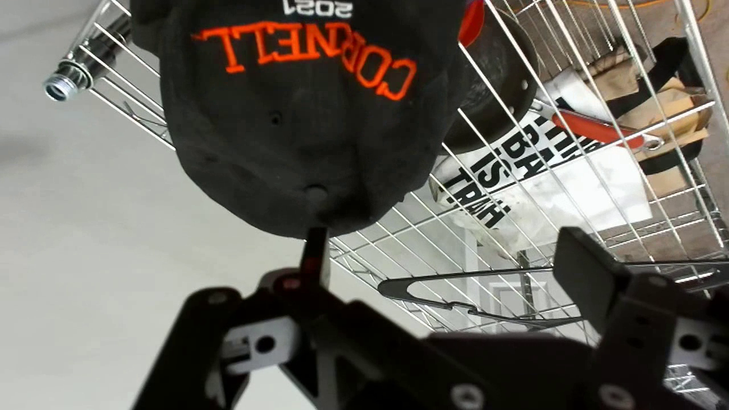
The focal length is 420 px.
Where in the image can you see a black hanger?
(395,288)

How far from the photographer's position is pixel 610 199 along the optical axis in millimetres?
758

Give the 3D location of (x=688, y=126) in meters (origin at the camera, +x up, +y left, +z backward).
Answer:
(0.125, -0.504, -0.657)

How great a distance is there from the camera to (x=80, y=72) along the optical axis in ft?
1.119

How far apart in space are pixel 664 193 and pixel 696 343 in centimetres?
79.6

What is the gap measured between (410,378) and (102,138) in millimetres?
755

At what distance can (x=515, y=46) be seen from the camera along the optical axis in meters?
0.545

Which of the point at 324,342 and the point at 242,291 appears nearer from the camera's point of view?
the point at 324,342

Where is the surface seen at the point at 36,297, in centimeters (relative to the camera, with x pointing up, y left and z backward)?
(-11.9, 43.0, -54.4)

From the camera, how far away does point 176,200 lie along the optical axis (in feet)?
2.358

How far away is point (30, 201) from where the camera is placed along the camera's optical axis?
57.6cm

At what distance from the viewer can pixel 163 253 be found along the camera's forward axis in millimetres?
674

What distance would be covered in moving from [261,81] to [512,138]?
0.562m

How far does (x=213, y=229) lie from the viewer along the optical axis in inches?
29.39

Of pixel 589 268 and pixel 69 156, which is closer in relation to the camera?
pixel 589 268

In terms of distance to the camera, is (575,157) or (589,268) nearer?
(589,268)

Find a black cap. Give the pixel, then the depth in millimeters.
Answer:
(307,136), 204 millimeters

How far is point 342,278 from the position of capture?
0.870 m

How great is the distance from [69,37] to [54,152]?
22.1 cm
